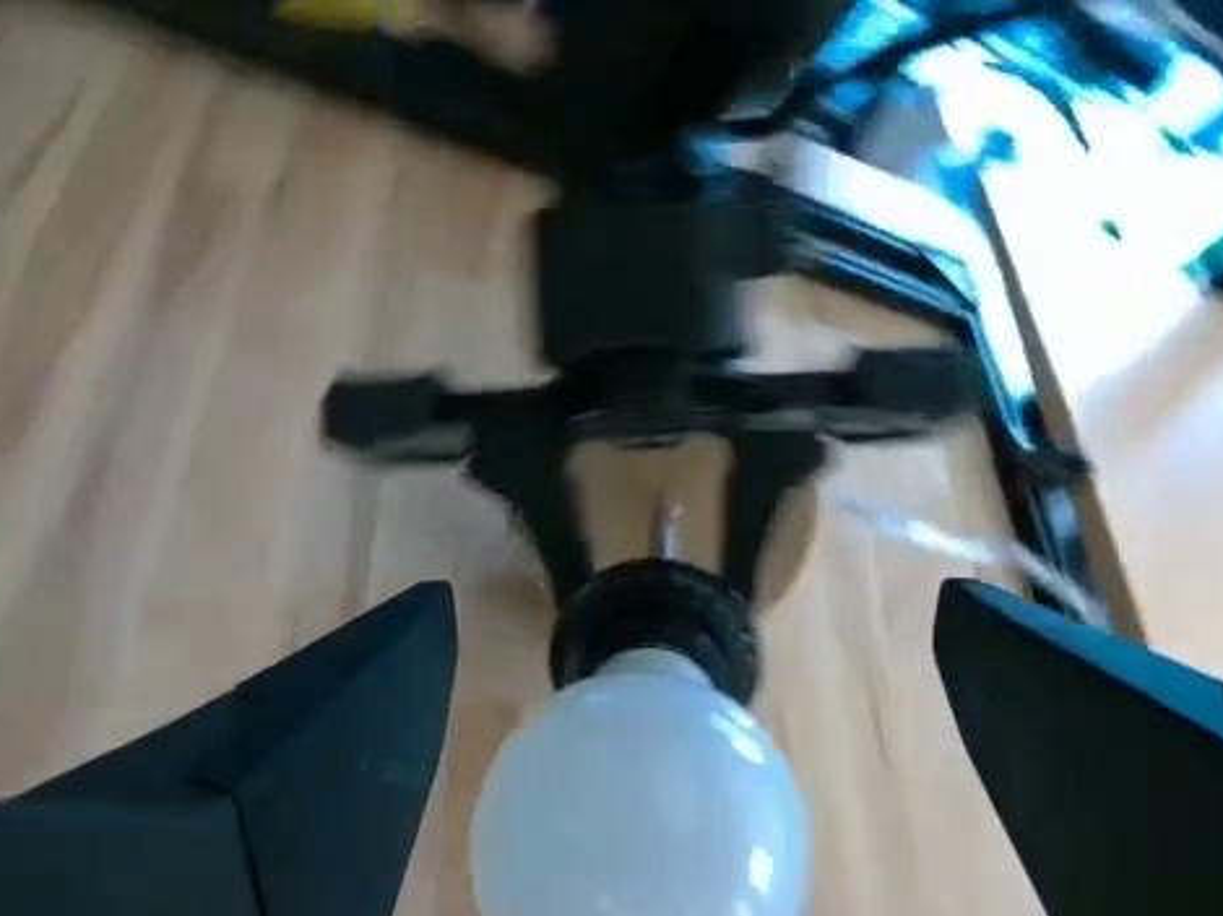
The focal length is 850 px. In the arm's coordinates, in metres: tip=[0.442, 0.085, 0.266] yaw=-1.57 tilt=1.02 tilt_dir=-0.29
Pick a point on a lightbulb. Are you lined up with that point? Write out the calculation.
Lightbulb: at (633, 797)
Going straight down, the gripper lands at: (574, 712)
Error right in the picture ≈ 0.008 m
Error up in the picture ≈ -0.014 m
Picture right, in the arm's axes = (cos(yaw), sin(yaw)) = (cos(-1.57), sin(-1.57)) = (0.001, -1.000)
Picture up, in the arm's axes = (-sin(yaw), cos(yaw)) = (1.000, 0.001)
Move = error right * picture right + error up * picture up = 0.008 * (0.001, -1.000) + (-0.014) * (1.000, 0.001) = (-0.014, -0.008) m
Goal = tip + move = (0.442, 0.085) + (-0.014, -0.008) = (0.428, 0.077) m
Distance to move = sqrt((-0.014)^2 + (-0.008)^2) = 0.016 m
Lined up (within 0.02 m)? 0.016 < 0.02, so yes
